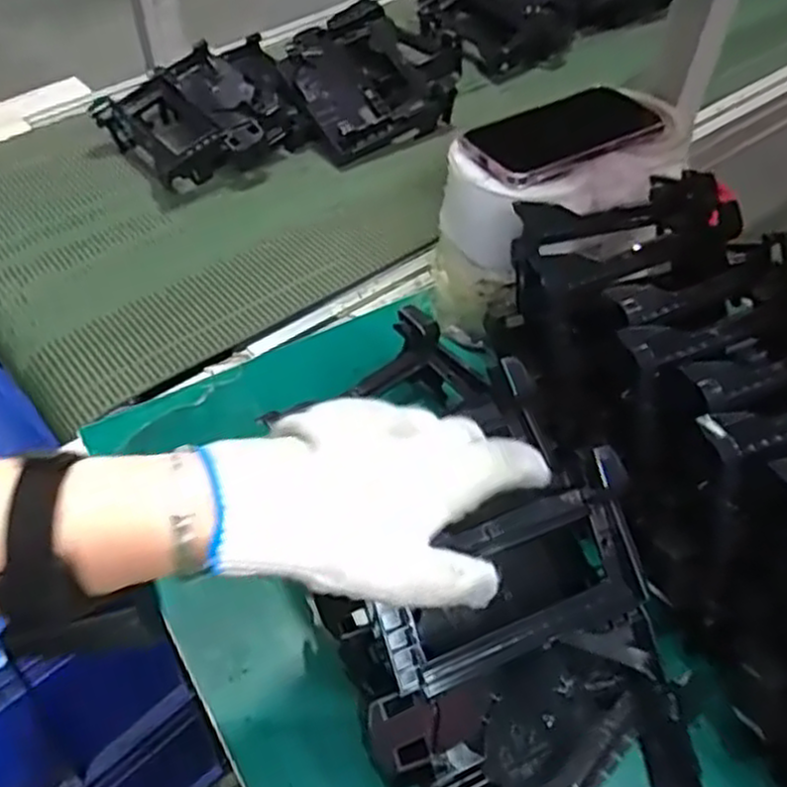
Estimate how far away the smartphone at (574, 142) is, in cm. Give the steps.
Opposite edges: (479, 165), (648, 107)
True size across the view ≈ 14.9 cm
Apparent size = √((648 - 479)² + (165 - 107)²) = 179 px
Focal length ≈ 750 px
Distance from the camera = focal length × true size / apparent size = 750 × 14.9 / 179 = 62.4 cm
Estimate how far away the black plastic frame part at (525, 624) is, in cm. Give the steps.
Opposite edges: (386, 655), (626, 523)
True size across the view ≈ 15.4 cm
Apparent size = √((626 - 386)² + (655 - 523)²) = 274 px
Distance from the camera = focal length × true size / apparent size = 750 × 15.4 / 274 = 42.2 cm
